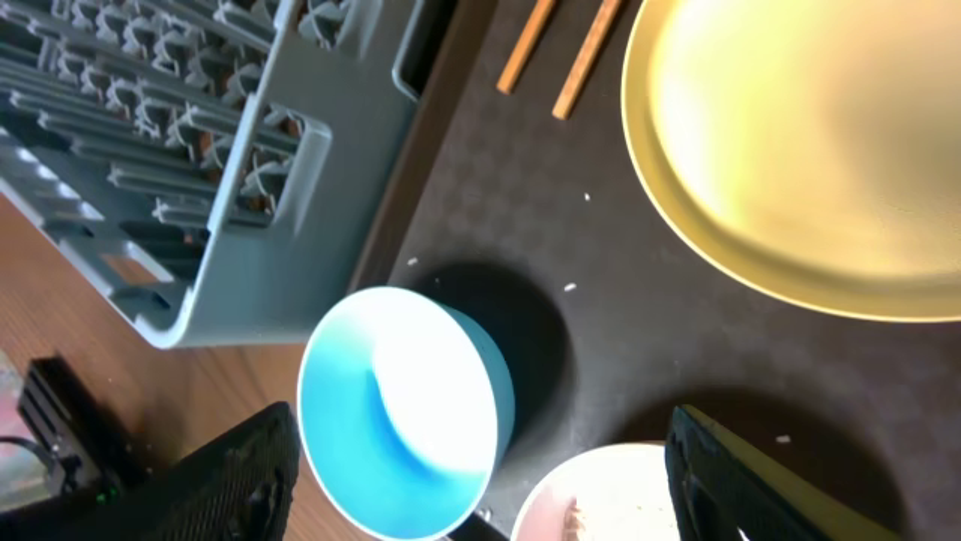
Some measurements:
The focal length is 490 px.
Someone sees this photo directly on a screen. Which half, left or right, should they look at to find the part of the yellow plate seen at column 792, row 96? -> right
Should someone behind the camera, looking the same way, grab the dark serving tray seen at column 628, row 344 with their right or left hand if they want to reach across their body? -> left
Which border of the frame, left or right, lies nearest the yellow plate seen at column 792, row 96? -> right
